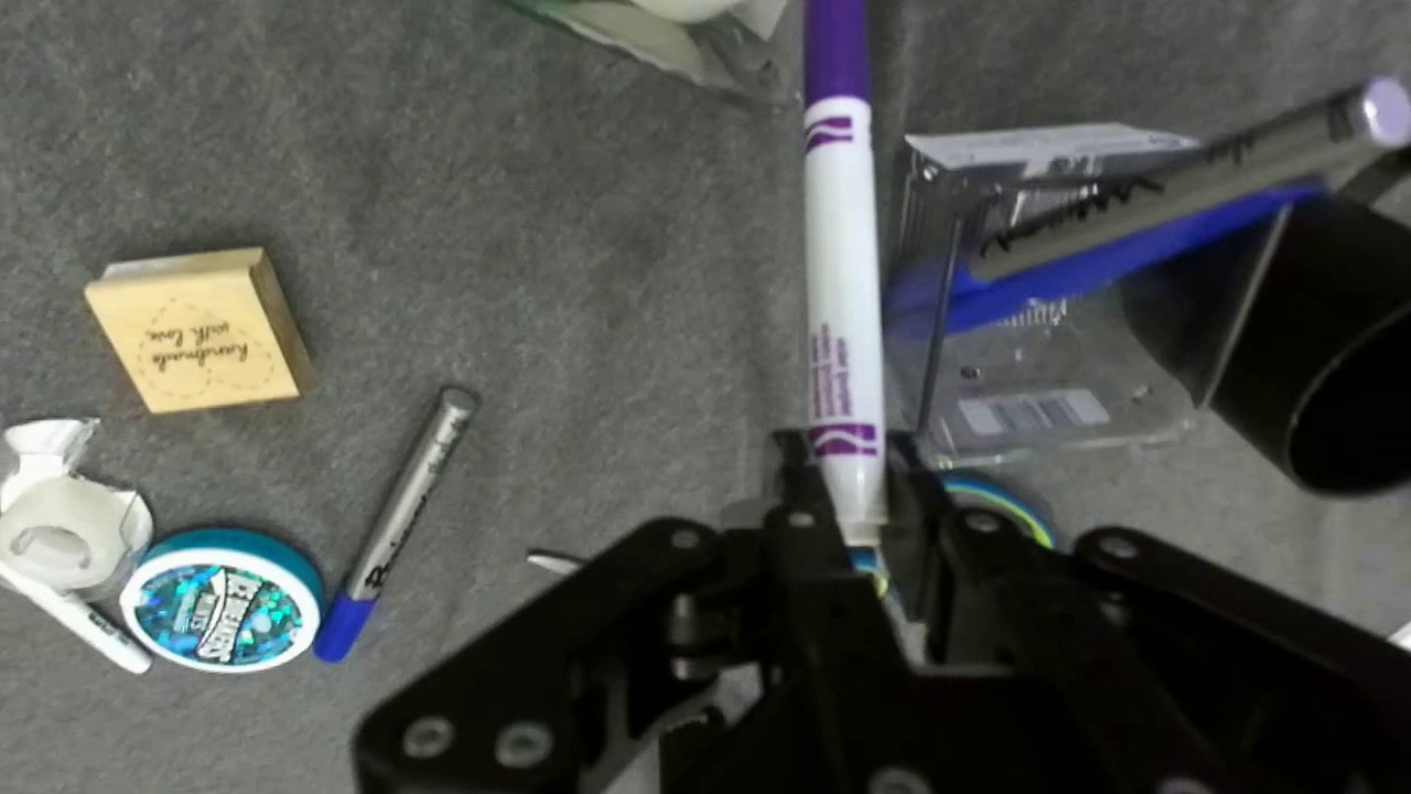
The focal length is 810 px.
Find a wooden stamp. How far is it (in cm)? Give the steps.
Location: (205, 331)
Edges: (189, 254), (207, 408)
Span in the image = √((207 - 189)² + (408 - 254)²) = 155 px
Physical span ≈ 5.4 cm
Distance = focal length × physical span / span in the image = 810 × 5.4 / 155 = 28.2 cm
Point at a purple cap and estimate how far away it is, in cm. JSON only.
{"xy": [837, 52], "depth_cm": 17.4}
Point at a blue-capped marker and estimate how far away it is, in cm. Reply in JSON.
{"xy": [404, 512], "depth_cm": 34.4}
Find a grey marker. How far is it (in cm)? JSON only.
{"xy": [1170, 194], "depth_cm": 20.1}
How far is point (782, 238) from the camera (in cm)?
30.5
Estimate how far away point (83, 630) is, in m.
0.360
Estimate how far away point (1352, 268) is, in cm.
23.3
